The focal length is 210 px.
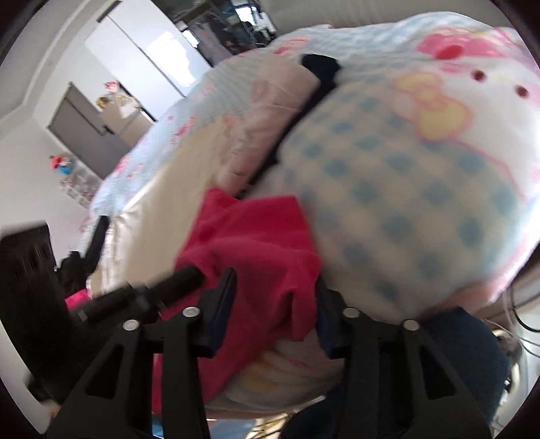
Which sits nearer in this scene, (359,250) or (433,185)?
(433,185)

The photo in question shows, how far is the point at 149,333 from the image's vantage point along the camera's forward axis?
0.210 feet

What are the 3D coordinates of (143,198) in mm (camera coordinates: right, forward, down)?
(-375, 533, -63)

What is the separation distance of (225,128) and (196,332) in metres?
0.469

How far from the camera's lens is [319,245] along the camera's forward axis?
128mm

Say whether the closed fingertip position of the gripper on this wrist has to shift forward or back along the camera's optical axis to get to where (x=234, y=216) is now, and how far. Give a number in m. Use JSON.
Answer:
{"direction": "forward", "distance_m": 0.033}

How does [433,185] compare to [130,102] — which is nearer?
[433,185]

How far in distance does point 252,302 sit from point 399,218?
96 millimetres

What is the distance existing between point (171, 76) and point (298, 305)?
7.427 ft

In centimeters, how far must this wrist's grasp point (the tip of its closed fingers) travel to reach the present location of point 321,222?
4.7

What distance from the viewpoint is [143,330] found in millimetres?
65

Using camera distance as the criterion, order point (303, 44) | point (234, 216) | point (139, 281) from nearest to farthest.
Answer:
point (234, 216), point (139, 281), point (303, 44)

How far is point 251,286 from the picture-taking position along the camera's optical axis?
0.393 feet

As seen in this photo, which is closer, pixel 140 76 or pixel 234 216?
pixel 234 216

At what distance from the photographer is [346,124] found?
13.4 centimetres

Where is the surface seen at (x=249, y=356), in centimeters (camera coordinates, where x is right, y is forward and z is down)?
(-1.5, 12.6, 9.8)

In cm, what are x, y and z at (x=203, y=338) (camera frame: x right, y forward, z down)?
(-2.4, 6.3, 4.2)

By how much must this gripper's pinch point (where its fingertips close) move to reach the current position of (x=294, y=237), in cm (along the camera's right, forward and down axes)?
(1.5, 0.8, -2.4)

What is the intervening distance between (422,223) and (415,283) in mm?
30

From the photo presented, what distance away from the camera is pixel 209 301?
0.082 meters

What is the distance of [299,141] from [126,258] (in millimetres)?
426

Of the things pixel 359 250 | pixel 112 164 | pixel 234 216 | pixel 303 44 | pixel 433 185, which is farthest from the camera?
pixel 112 164

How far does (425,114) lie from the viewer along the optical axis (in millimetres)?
87

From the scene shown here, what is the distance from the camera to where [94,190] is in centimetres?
226.2

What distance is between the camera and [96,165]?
7.623 feet

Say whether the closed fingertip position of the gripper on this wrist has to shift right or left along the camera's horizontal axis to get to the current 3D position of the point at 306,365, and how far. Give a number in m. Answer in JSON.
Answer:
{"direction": "right", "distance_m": 0.022}

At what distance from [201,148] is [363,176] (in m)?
0.436
